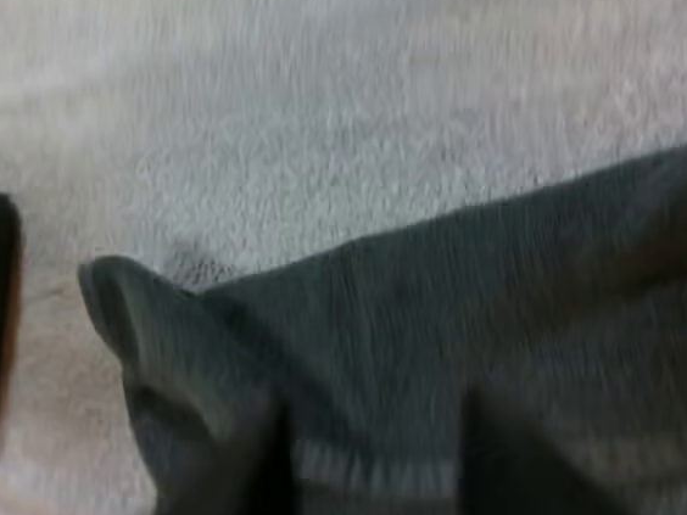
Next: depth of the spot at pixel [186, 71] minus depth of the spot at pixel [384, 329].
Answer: I'd say 0.109 m.
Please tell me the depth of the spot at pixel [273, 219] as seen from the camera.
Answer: The spot at pixel [273, 219] sits about 0.335 m away.
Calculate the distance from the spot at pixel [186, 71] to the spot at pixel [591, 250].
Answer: It comes to 0.239 m.
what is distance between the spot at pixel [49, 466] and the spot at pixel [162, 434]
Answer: Somewhere around 0.108 m.
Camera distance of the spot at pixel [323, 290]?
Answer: Around 0.298 m.
